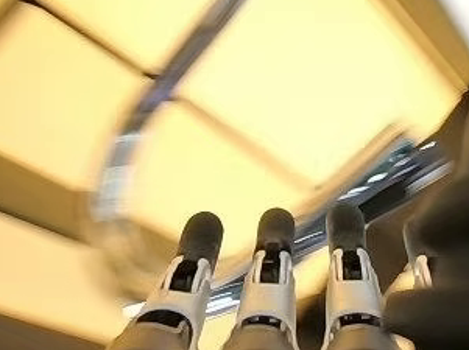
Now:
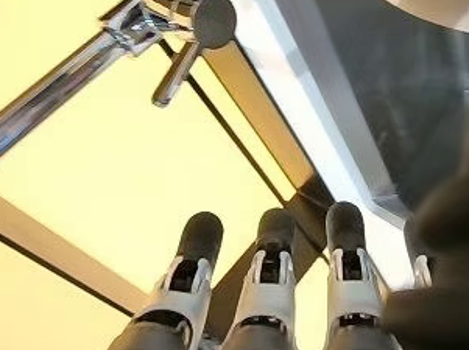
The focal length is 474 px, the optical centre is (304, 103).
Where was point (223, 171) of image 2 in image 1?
[388, 68]
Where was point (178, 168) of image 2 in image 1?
[346, 67]
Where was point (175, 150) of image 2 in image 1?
[342, 48]
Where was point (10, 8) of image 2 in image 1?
out of view
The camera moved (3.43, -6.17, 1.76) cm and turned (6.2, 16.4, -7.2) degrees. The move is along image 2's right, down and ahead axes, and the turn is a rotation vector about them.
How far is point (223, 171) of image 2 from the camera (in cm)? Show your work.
In image 1: (388, 68)
Lens distortion: small
Without the rotation = (388, 68) rotated by (-6.2, -16.4, 7.2) degrees = (252, 122)
Disparity in y = 122 - 171 = -49 px
Pixels from centre = 122 - 103 = 19 px
Depth = (focal length * move down - pixels from centre * move ahead) / disparity = (474 * (-6.17) - 19 * 1.76) / (-49) = (-2924.58 - 33.44) / (-49) = -2958.02 / (-49) = 60.4 cm
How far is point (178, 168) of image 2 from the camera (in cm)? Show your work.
In image 1: (346, 67)
Lens distortion: small
Without the rotation = (346, 67) rotated by (-6.2, -16.4, 7.2) degrees = (210, 115)
Disparity in y = 115 - 168 = -53 px
Pixels from centre = 115 - 103 = 12 px
Depth = (focal length * move down - pixels from centre * move ahead) / disparity = (474 * (-6.17) - 12 * 1.76) / (-53) = (-2924.58 - 21.12) / (-53) = -2945.7 / (-53) = 55.6 cm
